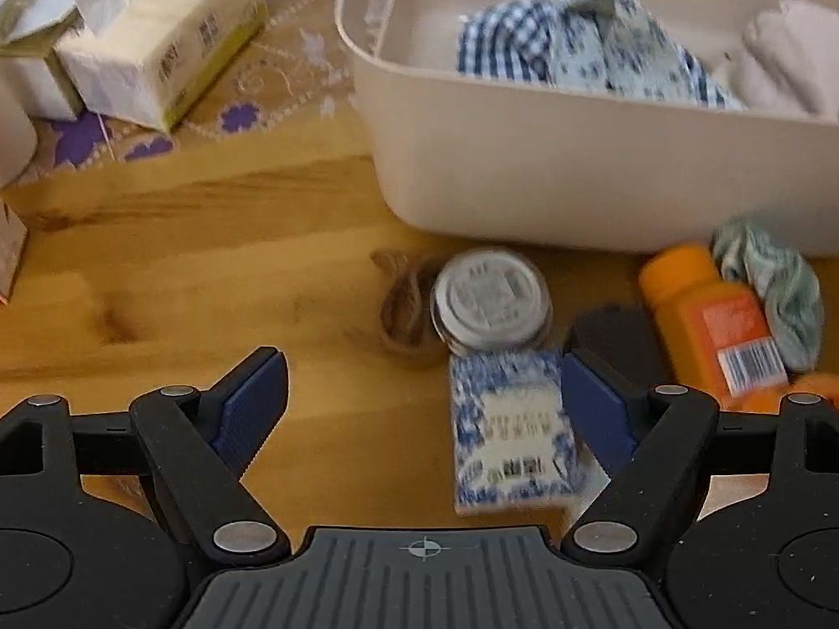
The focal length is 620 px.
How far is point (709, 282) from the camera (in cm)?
22.8
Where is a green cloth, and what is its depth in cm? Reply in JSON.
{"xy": [776, 282], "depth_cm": 21.5}
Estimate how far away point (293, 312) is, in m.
0.29
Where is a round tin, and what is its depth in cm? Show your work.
Location: (492, 304)
Opposite edges: (433, 309), (548, 290)
Apparent size = sqrt((548 - 433)^2 + (309 - 290)^2) = 117 px
Actual size ≈ 5.0 cm
Depth = focal length * actual size / apparent size = 620 * 5.0 / 117 = 26.5 cm
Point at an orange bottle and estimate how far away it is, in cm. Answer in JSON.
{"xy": [723, 333], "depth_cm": 21.3}
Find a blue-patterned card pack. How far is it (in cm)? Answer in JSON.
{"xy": [510, 435], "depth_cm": 22.5}
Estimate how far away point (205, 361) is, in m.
0.27
